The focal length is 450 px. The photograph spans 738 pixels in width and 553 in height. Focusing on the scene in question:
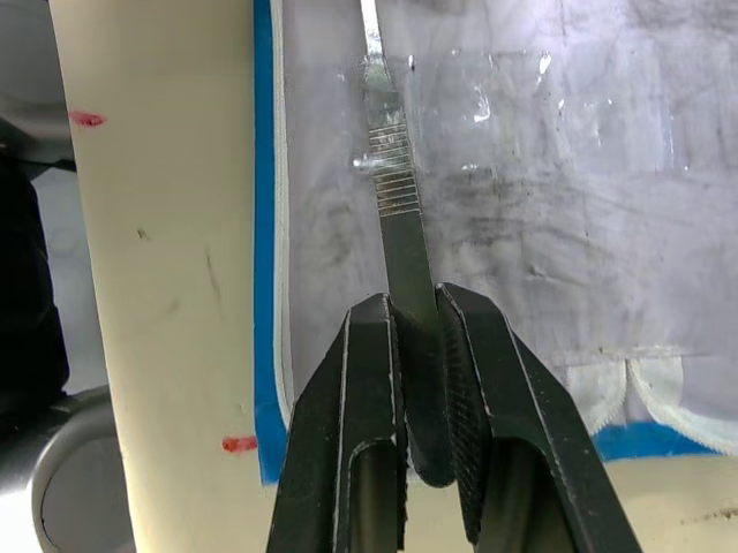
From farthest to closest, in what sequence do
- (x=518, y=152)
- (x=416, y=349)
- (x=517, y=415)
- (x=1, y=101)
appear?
1. (x=1, y=101)
2. (x=518, y=152)
3. (x=416, y=349)
4. (x=517, y=415)

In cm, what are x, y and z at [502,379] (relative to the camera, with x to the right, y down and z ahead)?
(2.0, 1.6, 6.7)

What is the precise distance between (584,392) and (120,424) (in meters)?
0.125

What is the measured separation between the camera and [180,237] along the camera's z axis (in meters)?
0.123

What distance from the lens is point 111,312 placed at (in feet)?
0.404

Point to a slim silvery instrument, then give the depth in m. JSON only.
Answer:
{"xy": [388, 196], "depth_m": 0.114}

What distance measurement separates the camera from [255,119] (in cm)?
12.4

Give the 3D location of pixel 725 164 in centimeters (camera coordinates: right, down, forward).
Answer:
(9.7, -2.9, 12.0)

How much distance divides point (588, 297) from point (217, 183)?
0.104 metres

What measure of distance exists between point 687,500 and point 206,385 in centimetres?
13.5

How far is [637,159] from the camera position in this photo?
0.393 ft

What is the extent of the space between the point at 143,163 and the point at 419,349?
0.092 m

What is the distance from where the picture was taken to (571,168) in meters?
0.120

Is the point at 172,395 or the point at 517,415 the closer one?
the point at 517,415

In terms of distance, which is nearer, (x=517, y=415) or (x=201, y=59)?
(x=517, y=415)

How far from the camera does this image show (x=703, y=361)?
11.8 centimetres

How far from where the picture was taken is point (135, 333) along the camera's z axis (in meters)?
0.123

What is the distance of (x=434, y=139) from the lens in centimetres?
11.9
